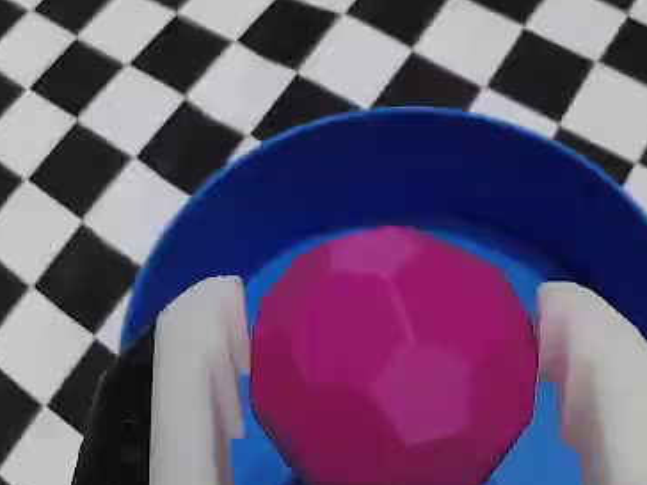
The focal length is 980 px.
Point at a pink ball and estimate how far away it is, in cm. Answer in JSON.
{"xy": [395, 354], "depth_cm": 11.1}
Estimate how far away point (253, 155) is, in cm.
17.9
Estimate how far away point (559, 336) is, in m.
0.112
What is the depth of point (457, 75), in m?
0.235
